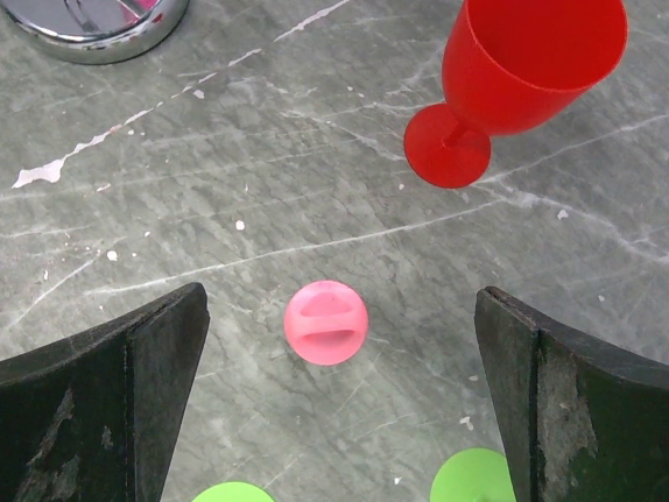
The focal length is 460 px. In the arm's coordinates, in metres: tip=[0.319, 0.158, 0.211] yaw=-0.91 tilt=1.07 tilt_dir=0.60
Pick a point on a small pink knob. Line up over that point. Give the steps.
Small pink knob: at (324, 315)
Going straight down, the gripper lands at: (333, 301)
Gap right in the image ≈ -0.004 m
Gap up in the image ≈ -0.007 m
Image right, in the arm's axes = (cos(yaw), sin(yaw)) = (cos(-0.91), sin(-0.91)) = (0.614, -0.790)
Image up, in the arm's axes = (-sin(yaw), cos(yaw)) = (0.790, 0.614)
Move = gap right × image right + gap up × image up = -0.004 × (0.614, -0.790) + (-0.007) × (0.790, 0.614) = (-0.008, -0.001) m
Target = tip + move = (0.319, 0.158) + (-0.008, -0.001) = (0.311, 0.157) m
Length of the move = √((-0.008)² + (-0.001)²) = 0.008 m
Already lined up (within 0.02 m)? 0.008 < 0.02, so yes
